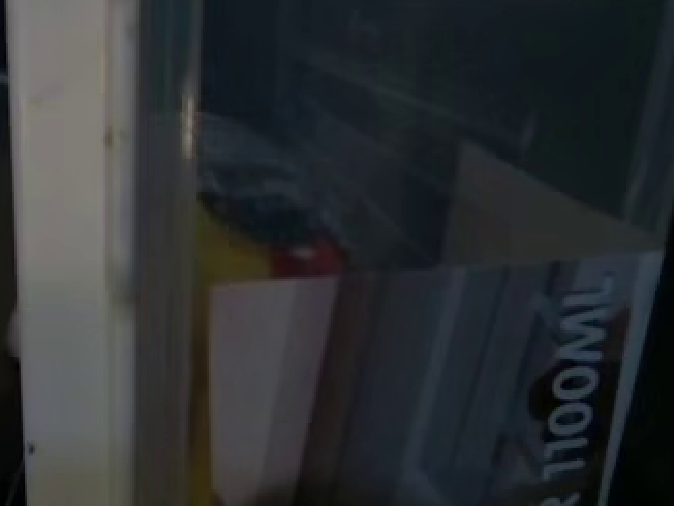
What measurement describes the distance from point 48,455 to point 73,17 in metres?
0.034

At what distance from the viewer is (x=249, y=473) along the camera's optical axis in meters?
0.068

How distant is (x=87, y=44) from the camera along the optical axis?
0.200 feet

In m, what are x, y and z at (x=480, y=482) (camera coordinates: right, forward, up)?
(0.011, 0.068, -0.018)

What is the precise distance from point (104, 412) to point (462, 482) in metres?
0.029

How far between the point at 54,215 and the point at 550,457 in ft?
0.140

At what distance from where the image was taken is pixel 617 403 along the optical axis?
6.8 centimetres

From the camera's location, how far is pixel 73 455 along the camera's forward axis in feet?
0.210

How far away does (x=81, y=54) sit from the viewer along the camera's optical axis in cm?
6.1

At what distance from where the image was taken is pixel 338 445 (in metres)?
0.067

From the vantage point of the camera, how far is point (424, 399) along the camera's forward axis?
0.066m

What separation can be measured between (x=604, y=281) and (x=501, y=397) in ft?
0.038

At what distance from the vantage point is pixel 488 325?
0.215 feet

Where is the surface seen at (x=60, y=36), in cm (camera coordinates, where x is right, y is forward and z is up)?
(-2.1, 6.0, 1.6)
